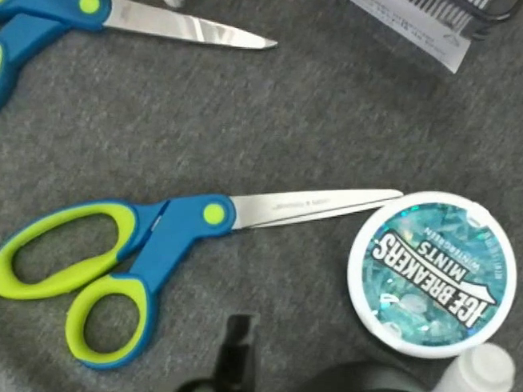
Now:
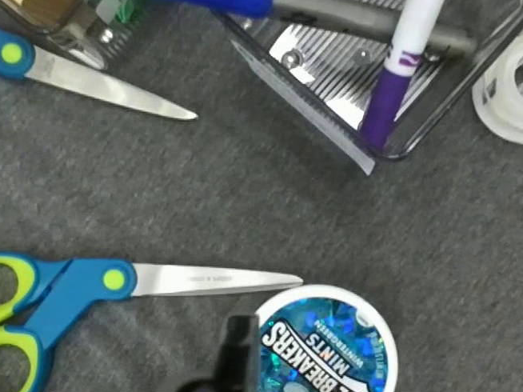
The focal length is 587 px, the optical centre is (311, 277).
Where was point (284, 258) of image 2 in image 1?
[380, 175]
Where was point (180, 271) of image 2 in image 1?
[278, 199]
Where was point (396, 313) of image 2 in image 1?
[502, 217]
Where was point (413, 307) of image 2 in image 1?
[519, 209]
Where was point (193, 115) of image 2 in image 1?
[272, 43]
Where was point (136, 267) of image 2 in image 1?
[233, 200]
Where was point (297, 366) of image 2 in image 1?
[412, 277]
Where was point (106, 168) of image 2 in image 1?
[191, 107]
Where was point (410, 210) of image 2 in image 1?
[503, 110]
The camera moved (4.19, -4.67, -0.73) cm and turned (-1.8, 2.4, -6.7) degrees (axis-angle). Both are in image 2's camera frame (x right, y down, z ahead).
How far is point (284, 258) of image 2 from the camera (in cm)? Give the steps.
In image 1: (380, 175)
Lens distortion: small
Corrected for the turn = (380, 175) rotated by (1.8, -2.4, 6.7) degrees = (368, 164)
Shift in y = 164 − 258 = -94 px
Pixels from centre = 164 − 277 = -113 px
Depth = (focal length × move down − pixels from centre × move ahead) / shift = (587 × (-4.67) − (-113) × (-0.73)) / (-94) = (-2741.29 − 82.49) / (-94) = -2823.78 / (-94) = 30.0 cm
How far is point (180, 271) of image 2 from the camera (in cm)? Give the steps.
In image 1: (278, 199)
Lens distortion: small
Corrected for the turn = (278, 199) rotated by (1.8, -2.4, 6.7) degrees = (264, 175)
Shift in y = 175 − 271 = -96 px
Pixels from centre = 175 − 277 = -102 px
Depth = (focal length × move down − pixels from centre × move ahead) / shift = (587 × (-4.67) − (-102) × (-0.73)) / (-96) = (-2741.29 − 74.46) / (-96) = -2815.75 / (-96) = 29.3 cm
